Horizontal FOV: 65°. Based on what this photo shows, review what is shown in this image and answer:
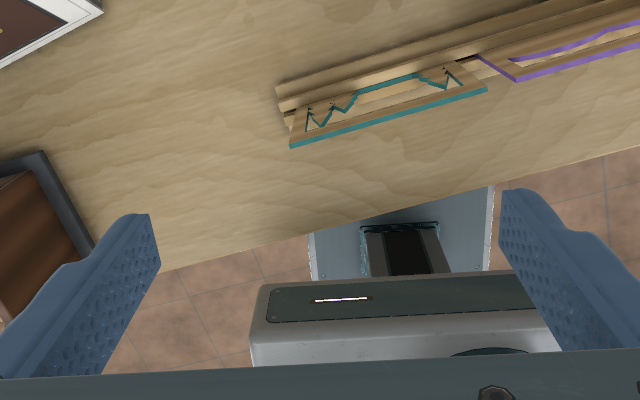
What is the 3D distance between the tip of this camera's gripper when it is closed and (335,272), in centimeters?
107.5

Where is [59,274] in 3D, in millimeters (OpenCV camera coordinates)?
(-67, 19, 130)

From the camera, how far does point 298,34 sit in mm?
466

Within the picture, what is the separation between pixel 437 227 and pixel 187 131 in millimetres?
779

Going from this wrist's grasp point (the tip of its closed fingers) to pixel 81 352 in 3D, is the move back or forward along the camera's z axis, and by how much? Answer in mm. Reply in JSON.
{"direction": "back", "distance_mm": 47}

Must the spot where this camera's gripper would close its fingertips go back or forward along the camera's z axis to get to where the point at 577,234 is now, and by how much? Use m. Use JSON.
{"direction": "back", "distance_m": 0.036}

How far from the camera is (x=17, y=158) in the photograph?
0.509m

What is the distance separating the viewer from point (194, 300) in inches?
61.93

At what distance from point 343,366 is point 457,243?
45.63 inches

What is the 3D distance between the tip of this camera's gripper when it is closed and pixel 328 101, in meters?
0.315

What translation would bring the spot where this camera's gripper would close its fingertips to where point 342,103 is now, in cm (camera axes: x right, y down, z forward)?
(1.8, -9.3, 27.7)

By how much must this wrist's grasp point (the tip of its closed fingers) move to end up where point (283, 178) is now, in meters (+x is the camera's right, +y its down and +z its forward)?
(-0.040, -0.032, 0.363)

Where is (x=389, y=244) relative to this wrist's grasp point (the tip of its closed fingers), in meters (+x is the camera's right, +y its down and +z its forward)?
(0.150, 0.088, 0.941)

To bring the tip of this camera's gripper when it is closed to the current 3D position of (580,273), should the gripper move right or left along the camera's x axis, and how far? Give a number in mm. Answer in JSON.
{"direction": "right", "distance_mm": 57}

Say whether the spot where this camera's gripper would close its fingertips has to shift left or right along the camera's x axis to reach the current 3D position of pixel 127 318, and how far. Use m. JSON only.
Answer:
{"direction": "left", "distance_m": 0.055}

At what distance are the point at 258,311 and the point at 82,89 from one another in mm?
275

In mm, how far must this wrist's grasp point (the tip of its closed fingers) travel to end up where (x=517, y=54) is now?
320

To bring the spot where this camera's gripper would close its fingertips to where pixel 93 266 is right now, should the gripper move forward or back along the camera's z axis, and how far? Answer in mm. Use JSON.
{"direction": "back", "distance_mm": 32}

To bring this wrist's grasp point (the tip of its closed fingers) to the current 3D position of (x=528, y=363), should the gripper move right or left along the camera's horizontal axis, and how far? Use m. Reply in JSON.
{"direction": "right", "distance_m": 0.028}

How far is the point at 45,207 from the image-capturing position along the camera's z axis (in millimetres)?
517
